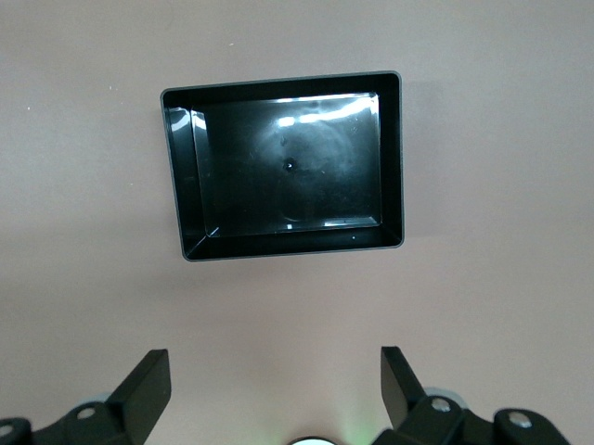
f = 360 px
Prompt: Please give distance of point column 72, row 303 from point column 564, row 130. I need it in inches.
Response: 35.5 inches

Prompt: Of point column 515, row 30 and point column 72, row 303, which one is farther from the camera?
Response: point column 72, row 303

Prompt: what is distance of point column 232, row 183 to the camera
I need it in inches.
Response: 23.3 inches

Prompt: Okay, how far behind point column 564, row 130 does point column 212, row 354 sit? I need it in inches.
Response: 3.8 inches

